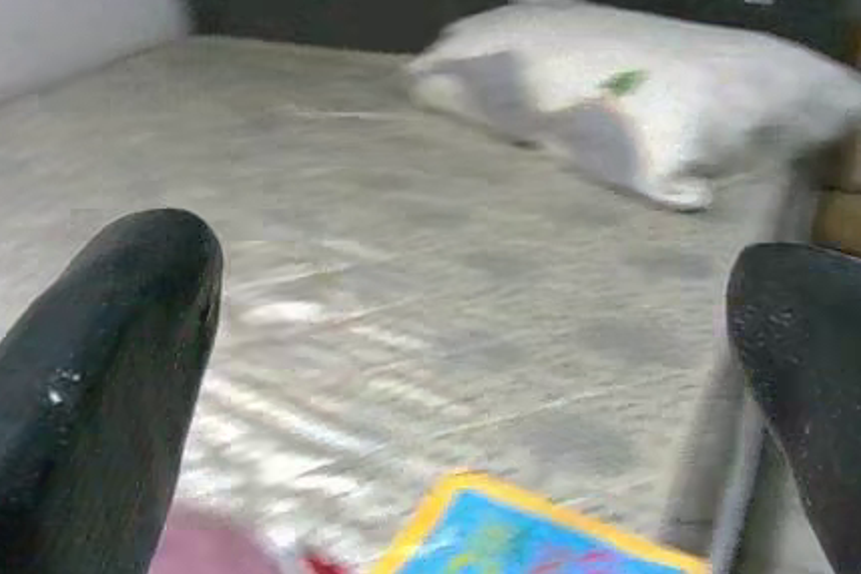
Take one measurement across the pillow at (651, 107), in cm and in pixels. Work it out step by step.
True size ≈ 63.1 cm
Endpoints: (413, 61), (830, 142)
Apparent size = √((830 − 413)² + (142 − 61)²) = 425 px
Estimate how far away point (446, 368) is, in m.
0.703
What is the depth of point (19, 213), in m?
1.036
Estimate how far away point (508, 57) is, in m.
1.174
